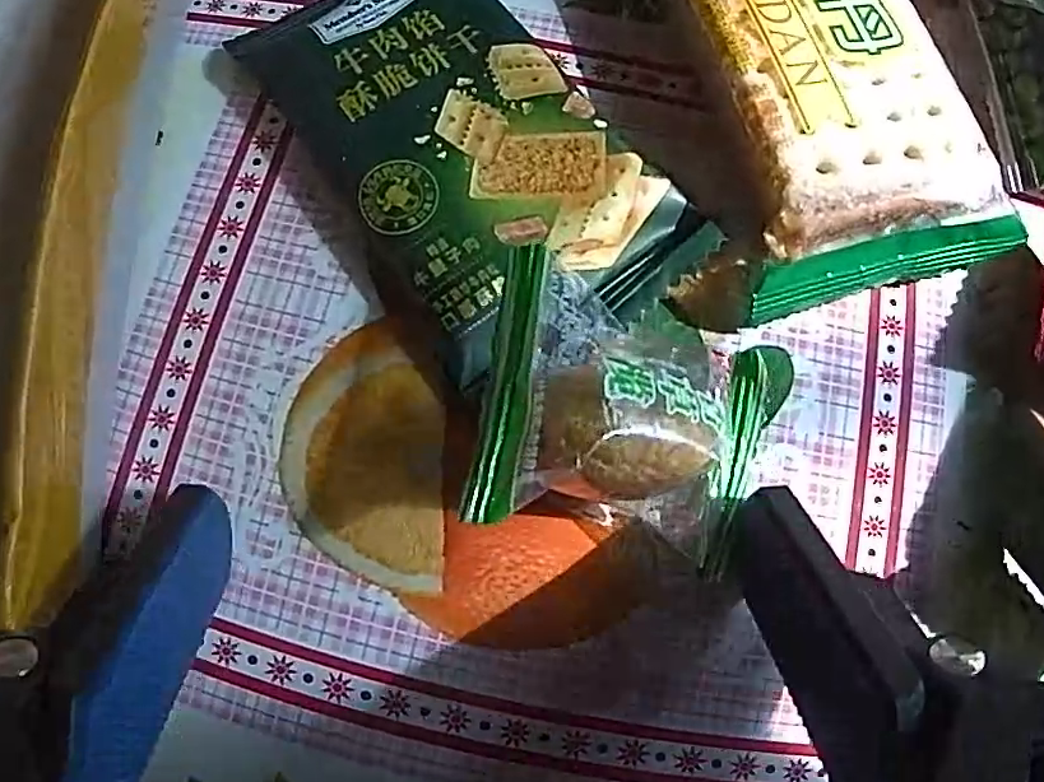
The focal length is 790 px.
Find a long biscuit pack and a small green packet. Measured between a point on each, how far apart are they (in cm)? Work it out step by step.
Long biscuit pack: pixel (866, 159), depth ≈ 12.5 cm
Small green packet: pixel (455, 136), depth ≈ 13.6 cm
Gap in the image plane ≈ 7.2 cm
Depth gap = 13.6 − 12.5 = 1.1 cm
Total distance = √(gap in the image plane² + depth gap²) = √(7.2² + 1.1²) = 7.3 cm
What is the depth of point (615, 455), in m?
0.11
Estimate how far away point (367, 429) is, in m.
0.13
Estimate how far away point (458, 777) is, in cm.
10.5
